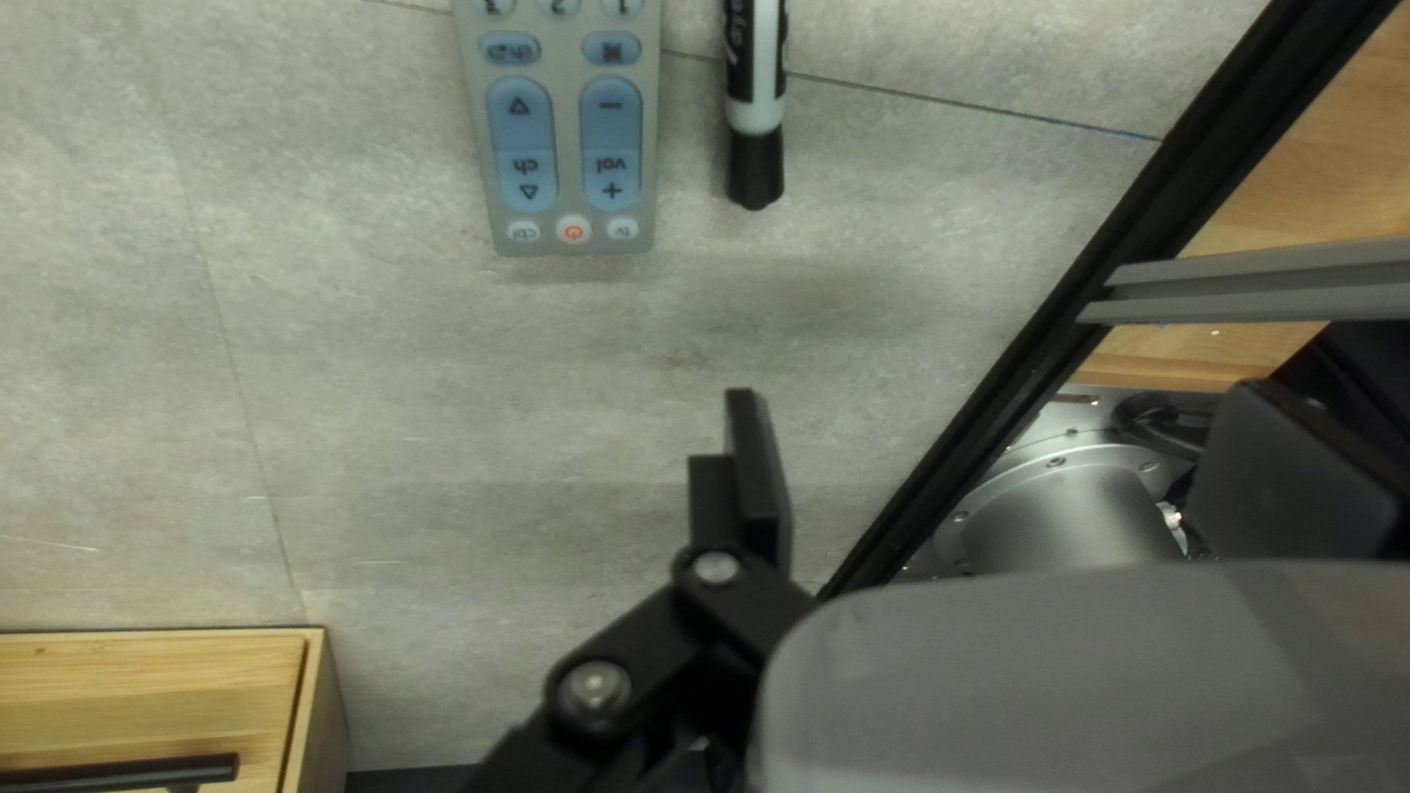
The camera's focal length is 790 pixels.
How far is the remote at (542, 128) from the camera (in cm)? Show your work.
Actual size ≈ 4.6 cm
Edge pixels: (474, 128), (656, 128)
Size in pixels = 656 − 474 = 182 px
Depth = focal length × actual size / size in pixels = 790 × 4.6 / 182 = 20.0 cm
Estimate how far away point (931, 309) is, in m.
0.302
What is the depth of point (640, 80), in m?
0.192
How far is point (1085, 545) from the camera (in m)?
0.367
